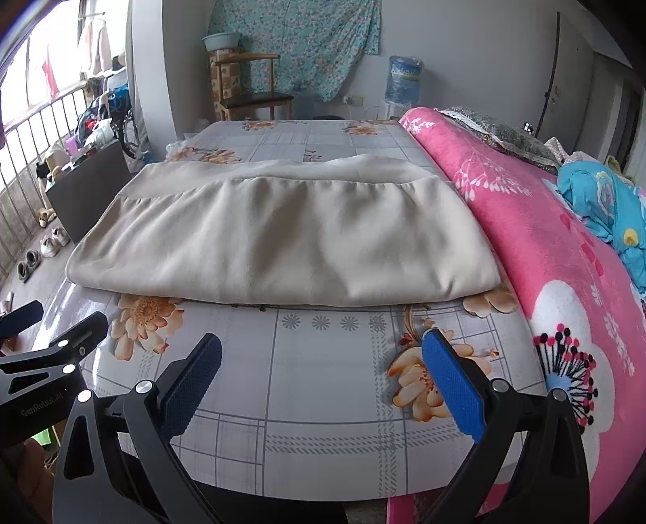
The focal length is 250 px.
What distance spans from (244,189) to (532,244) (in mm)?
364

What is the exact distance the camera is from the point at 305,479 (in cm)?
11.9

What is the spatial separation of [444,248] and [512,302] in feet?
0.314

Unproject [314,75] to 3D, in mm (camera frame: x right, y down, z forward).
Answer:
(-43, -1515, 1539)

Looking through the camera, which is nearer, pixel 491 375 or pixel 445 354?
pixel 445 354

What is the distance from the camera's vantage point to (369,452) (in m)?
0.133

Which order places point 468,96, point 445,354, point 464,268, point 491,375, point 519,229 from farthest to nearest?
point 468,96
point 519,229
point 464,268
point 491,375
point 445,354

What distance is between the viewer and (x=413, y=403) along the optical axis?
157 mm

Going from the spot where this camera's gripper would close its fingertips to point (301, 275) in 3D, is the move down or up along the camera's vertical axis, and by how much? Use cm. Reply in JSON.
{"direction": "up", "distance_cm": 3.0}

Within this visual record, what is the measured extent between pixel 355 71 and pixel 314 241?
6.502 feet

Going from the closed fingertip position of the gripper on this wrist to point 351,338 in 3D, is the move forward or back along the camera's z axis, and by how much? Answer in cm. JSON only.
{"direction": "forward", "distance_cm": 6.7}

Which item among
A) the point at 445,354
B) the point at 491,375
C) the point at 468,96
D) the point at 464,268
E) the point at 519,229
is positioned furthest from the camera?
the point at 468,96

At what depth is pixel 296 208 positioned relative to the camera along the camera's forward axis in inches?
9.72

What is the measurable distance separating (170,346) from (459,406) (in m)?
0.211

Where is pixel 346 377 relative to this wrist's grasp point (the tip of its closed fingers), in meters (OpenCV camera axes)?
(0.019, 0.047, 0.044)

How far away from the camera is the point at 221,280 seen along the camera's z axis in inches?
7.69

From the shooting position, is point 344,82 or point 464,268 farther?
point 344,82

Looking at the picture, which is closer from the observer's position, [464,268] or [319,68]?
[464,268]

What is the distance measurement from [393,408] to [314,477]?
2.97 inches

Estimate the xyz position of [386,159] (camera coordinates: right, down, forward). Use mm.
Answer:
(99, -158, 334)

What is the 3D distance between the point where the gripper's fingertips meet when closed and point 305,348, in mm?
67

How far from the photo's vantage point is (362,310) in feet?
0.700

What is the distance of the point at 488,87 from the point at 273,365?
2.475 m

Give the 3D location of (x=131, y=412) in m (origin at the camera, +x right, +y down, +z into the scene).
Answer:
(-0.057, 0.044, 0.049)

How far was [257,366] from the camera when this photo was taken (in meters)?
0.176

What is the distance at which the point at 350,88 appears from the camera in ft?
5.263

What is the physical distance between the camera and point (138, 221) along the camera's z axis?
0.250 meters
